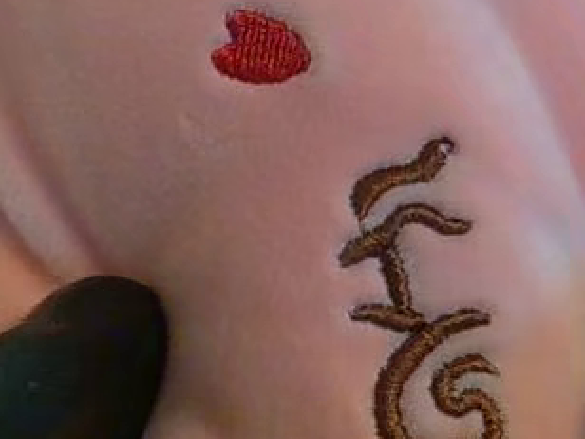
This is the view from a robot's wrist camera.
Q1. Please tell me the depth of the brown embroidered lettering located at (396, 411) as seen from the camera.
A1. 0.079 meters

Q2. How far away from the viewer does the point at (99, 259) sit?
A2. 0.096 meters

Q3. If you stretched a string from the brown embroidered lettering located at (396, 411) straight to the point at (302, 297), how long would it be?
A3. 0.015 meters

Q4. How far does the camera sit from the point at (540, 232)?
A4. 0.088 meters

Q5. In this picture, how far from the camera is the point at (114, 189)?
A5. 0.095 meters

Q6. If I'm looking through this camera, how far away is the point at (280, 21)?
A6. 0.089 meters

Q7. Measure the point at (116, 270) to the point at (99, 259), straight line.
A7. 0.003 meters

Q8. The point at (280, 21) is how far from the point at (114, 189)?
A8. 0.028 meters

